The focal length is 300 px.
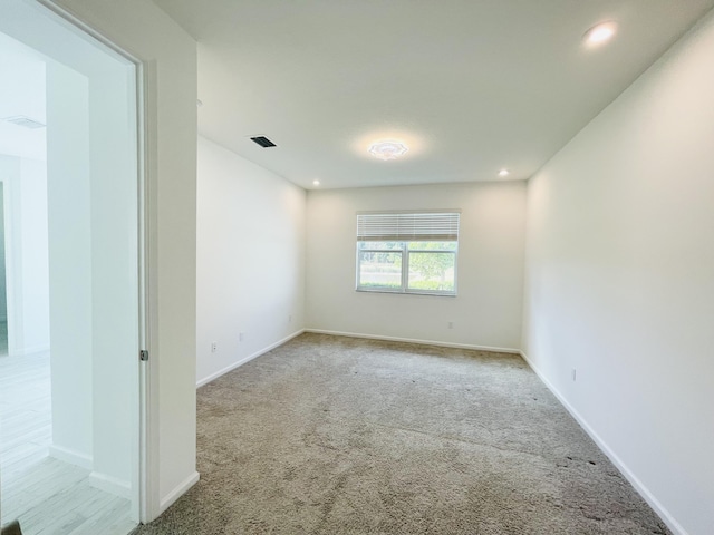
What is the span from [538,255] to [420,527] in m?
3.50

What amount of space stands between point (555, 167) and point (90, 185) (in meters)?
4.25

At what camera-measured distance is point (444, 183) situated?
488 centimetres

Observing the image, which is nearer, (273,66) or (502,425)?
(273,66)

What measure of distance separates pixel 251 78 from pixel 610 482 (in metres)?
3.61

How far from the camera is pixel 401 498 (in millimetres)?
1761

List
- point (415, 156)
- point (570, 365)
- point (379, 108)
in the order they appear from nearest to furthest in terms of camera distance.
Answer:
point (379, 108) < point (570, 365) < point (415, 156)

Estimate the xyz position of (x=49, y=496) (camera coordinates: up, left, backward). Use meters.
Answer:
(-1.34, 1.79, -1.74)

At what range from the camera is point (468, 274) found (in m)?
4.83

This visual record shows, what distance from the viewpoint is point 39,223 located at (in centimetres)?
423

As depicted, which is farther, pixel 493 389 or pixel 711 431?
pixel 493 389

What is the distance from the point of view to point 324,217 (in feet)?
18.0

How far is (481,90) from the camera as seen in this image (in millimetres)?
2156

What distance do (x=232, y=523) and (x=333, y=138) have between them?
3110 millimetres

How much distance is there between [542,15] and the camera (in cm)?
147

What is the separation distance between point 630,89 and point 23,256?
690 cm

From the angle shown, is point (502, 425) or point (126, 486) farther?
point (502, 425)

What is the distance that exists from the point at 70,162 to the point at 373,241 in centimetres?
401

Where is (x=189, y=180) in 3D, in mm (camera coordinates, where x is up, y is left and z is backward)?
(508, 974, -1733)

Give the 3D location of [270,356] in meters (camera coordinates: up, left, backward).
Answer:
(-1.25, 1.22, -4.22)

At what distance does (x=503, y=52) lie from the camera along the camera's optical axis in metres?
1.75

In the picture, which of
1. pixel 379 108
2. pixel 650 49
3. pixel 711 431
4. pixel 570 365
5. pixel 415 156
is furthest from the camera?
pixel 415 156

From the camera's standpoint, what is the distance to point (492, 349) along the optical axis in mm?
4738
